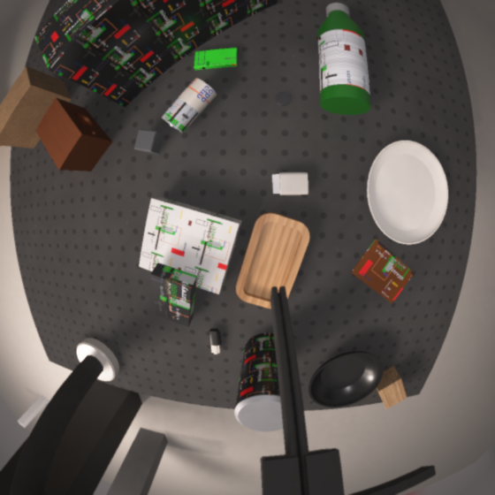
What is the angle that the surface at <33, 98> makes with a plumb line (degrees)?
0
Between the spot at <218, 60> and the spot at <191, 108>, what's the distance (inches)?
3
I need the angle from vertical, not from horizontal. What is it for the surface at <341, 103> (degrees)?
0
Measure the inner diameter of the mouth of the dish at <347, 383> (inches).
4
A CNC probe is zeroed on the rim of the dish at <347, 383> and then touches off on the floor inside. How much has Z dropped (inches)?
1
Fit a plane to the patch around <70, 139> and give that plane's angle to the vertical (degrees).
90
